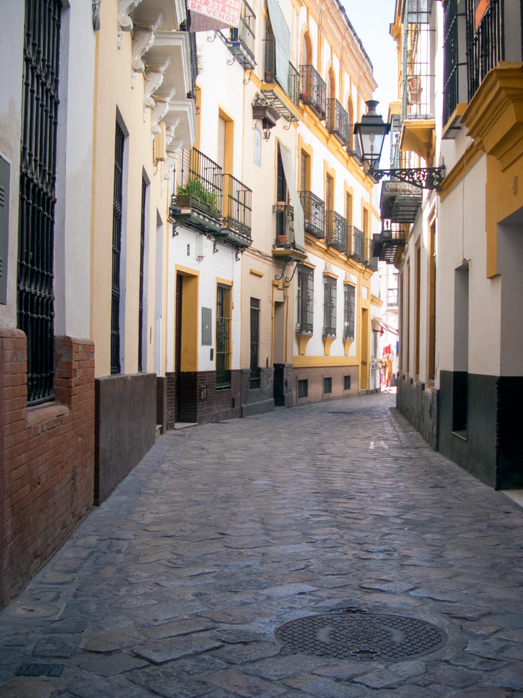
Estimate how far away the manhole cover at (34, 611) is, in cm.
422.3
